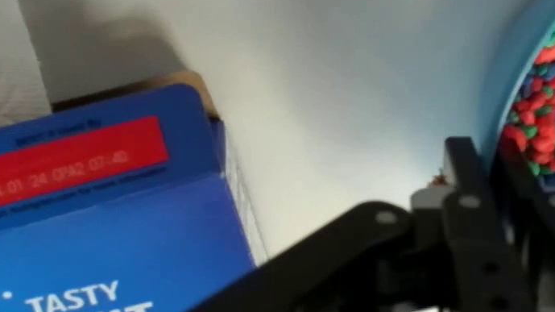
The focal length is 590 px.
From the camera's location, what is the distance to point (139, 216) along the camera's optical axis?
173 millimetres

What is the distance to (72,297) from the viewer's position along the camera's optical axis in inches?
7.17

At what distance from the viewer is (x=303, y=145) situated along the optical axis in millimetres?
214

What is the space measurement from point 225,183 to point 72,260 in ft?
0.153

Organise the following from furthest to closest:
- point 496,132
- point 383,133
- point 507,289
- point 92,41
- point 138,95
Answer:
1. point 383,133
2. point 92,41
3. point 138,95
4. point 496,132
5. point 507,289

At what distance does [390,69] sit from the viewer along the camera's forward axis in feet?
0.667

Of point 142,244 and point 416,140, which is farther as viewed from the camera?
point 416,140

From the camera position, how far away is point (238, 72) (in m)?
0.200

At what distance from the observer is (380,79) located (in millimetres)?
205

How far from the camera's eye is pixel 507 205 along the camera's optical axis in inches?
5.45

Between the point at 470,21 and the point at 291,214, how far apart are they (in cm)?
9.7

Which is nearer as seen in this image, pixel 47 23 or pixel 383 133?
pixel 47 23

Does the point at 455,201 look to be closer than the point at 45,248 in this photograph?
Yes

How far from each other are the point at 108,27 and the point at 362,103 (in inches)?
3.40

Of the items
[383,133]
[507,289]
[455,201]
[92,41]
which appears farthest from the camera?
[383,133]

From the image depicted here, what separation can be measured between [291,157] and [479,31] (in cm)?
8.1

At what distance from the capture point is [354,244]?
11.2cm

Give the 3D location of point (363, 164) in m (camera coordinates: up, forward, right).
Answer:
(-0.003, 0.220, 0.032)

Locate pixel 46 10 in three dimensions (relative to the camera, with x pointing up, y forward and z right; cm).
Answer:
(4.3, 18.6, -6.7)

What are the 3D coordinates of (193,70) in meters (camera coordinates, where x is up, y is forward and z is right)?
(0.028, 0.198, -0.027)

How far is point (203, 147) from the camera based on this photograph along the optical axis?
16.9 centimetres

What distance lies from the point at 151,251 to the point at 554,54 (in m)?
0.136

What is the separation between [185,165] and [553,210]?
0.097 m
